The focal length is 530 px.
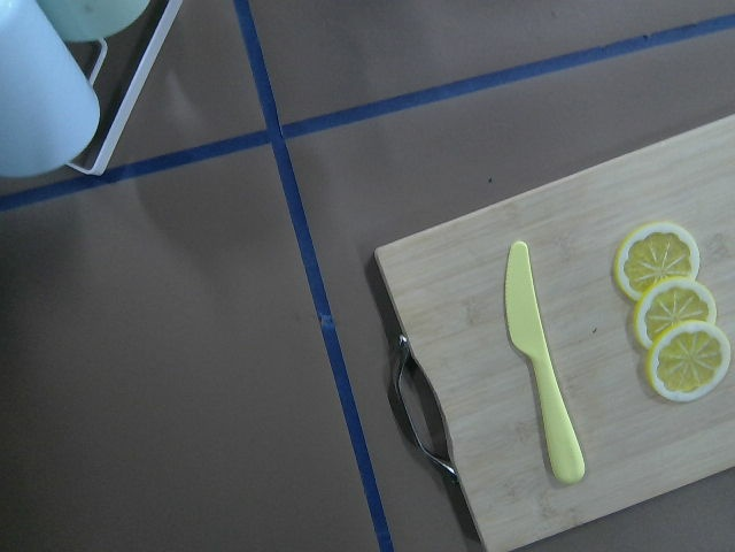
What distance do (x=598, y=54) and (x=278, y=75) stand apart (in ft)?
0.725

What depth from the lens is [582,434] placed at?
1.231ft

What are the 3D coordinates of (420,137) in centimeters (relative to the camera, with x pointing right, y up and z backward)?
(3.6, 9.8, -36.8)

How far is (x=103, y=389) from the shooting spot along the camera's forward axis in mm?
371

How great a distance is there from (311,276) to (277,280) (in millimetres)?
24

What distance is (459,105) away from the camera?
0.368 metres

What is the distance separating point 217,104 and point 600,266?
0.927 feet

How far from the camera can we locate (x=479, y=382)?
369 mm

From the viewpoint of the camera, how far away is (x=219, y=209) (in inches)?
14.42

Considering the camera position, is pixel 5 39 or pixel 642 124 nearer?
pixel 5 39

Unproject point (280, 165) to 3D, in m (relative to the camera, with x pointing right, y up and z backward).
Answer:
(-0.060, 0.078, -0.366)

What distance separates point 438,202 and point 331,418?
16.9 centimetres

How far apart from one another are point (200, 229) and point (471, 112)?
20.3cm

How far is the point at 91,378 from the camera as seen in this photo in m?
0.370

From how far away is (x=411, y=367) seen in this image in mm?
379

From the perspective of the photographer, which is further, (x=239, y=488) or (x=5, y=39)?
(x=239, y=488)

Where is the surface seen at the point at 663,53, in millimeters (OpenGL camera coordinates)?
(205, 157, -370)

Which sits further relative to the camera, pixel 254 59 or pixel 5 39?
pixel 254 59

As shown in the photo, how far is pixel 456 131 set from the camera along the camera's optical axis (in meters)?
0.369

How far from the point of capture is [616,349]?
0.371m

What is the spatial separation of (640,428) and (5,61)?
1.397ft
